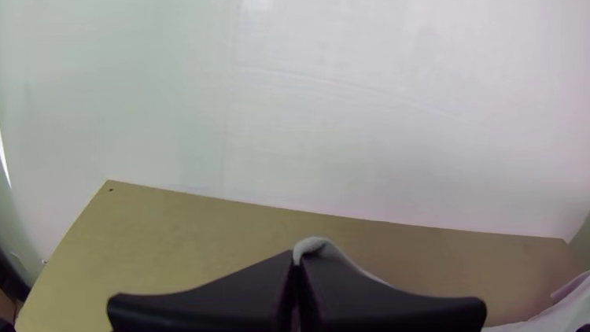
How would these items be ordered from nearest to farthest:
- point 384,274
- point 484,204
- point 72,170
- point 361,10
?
point 361,10 < point 384,274 < point 72,170 < point 484,204

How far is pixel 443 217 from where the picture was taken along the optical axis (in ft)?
1.531

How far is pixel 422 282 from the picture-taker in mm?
338

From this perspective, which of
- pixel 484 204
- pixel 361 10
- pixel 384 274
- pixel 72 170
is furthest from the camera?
pixel 484 204

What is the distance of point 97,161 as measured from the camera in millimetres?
389

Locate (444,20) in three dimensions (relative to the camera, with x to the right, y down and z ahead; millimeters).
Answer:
(208, -211, 302)

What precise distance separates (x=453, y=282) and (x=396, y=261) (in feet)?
0.346

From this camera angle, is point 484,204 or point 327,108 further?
point 484,204

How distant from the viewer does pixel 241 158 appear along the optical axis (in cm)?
40.0

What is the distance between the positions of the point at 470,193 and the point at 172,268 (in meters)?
0.519

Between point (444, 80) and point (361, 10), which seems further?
point (444, 80)

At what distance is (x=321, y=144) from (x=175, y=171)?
23.1 cm

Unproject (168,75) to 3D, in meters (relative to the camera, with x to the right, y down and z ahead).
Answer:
(-0.173, -0.127, 0.333)

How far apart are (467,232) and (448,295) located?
200mm

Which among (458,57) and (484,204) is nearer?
(458,57)

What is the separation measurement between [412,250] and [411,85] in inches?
10.13

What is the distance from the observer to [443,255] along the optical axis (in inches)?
15.58

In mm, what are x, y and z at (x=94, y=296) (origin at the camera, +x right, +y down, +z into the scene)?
(-234, 145, 222)

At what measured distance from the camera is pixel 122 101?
0.343 meters

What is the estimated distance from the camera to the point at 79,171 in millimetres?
396

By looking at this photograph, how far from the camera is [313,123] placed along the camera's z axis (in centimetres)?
37.7

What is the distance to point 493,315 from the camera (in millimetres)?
288

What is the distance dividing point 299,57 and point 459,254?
16.45 inches
